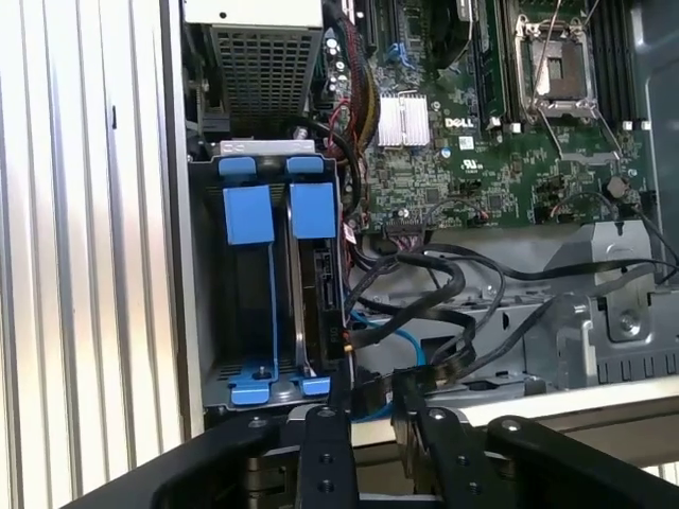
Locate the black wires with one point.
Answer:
[429,301]

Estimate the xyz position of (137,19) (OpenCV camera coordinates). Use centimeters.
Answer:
(-16.7, -20.0, 34.5)

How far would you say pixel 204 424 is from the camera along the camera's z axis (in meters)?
0.17

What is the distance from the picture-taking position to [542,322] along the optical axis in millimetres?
257

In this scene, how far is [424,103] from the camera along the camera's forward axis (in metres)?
0.35

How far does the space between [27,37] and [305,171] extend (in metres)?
0.29

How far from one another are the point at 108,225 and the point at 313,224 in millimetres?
217

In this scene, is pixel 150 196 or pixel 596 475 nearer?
pixel 596 475

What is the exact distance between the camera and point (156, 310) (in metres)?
0.33

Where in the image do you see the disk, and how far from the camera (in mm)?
[318,285], 196 mm

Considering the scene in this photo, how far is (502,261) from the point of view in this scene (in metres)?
0.38

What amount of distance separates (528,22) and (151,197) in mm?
368

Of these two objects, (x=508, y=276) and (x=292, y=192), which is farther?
(x=508, y=276)

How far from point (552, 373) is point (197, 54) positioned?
0.27 m

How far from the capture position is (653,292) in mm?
299

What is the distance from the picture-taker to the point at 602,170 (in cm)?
38.8

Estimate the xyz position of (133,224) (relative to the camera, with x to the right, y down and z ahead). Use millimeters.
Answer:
(-164, -29, 333)

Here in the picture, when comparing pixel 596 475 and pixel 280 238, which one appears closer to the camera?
pixel 596 475

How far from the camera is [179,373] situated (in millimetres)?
175
